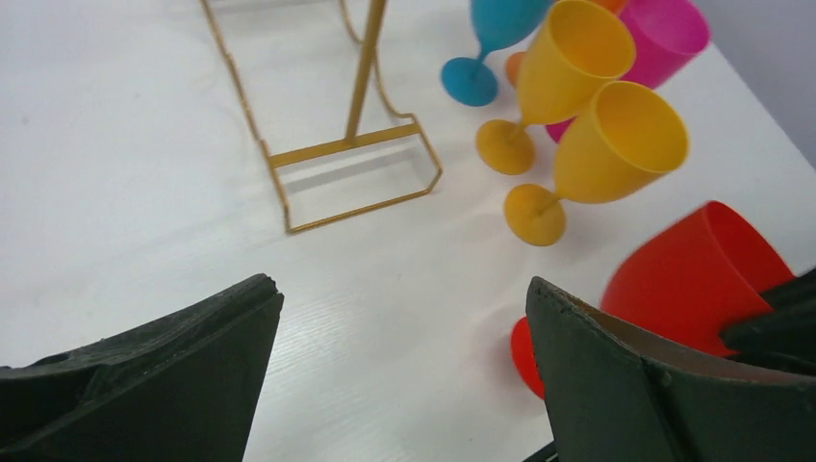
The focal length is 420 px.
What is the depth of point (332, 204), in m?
0.411
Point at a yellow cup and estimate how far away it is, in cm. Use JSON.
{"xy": [613, 156], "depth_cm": 30.0}
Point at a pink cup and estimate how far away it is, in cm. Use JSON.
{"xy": [667, 24], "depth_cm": 40.8}
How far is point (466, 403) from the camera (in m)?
0.374
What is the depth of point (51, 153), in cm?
36.6
